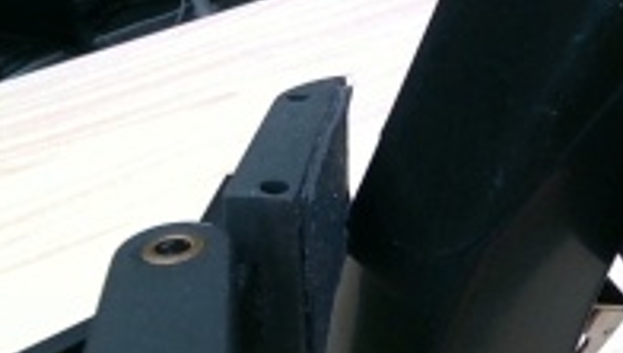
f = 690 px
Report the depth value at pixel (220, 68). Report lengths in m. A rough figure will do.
0.46 meters.

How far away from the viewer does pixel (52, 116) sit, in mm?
457 millimeters.

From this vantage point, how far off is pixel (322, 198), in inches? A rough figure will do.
3 inches.

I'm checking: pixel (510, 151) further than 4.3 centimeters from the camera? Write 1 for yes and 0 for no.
1

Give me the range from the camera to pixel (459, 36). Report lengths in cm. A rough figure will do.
8 centimeters.

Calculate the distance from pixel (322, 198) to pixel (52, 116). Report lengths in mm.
407 millimeters.

